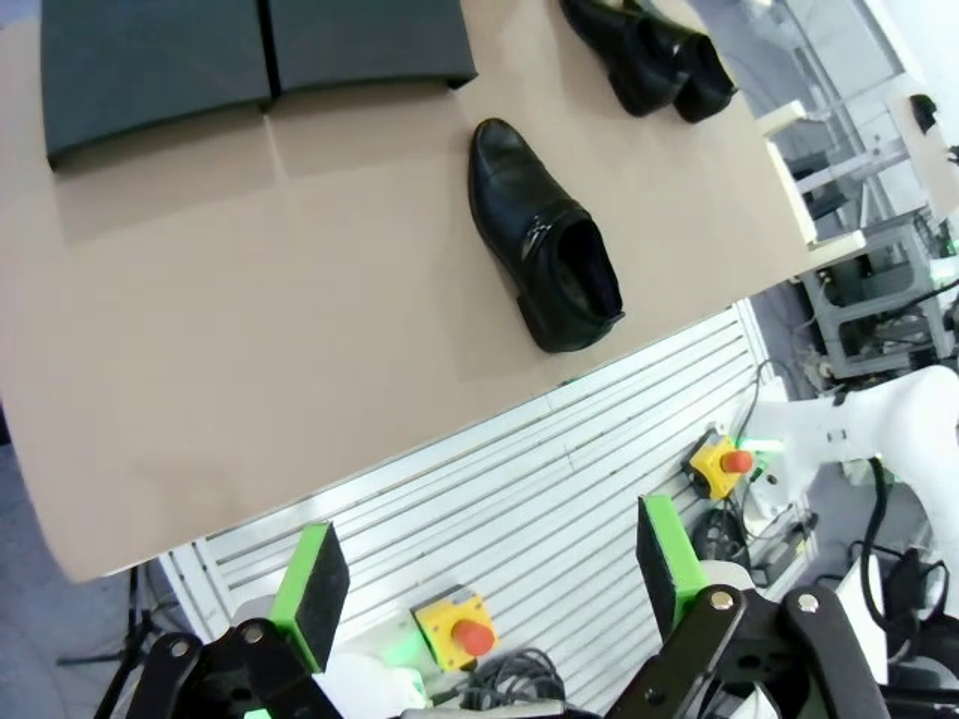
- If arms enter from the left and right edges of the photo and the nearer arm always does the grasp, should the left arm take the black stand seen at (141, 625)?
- yes
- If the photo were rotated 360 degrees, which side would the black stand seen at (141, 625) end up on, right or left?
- left
